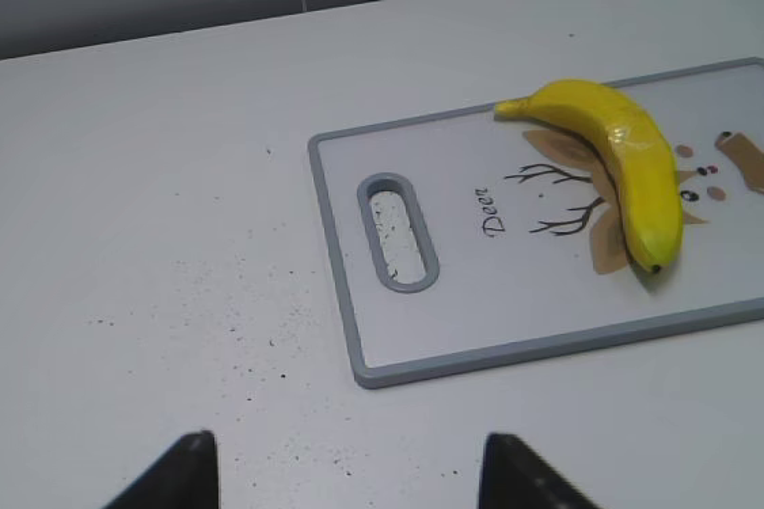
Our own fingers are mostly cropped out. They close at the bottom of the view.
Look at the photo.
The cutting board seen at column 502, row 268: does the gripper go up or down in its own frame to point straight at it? down
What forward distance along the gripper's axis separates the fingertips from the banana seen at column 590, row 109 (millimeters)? approximately 350 mm
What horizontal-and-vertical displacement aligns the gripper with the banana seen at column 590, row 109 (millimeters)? 160 mm to the right, then 40 mm up
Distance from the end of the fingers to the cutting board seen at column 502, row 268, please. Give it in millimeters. approximately 304 mm
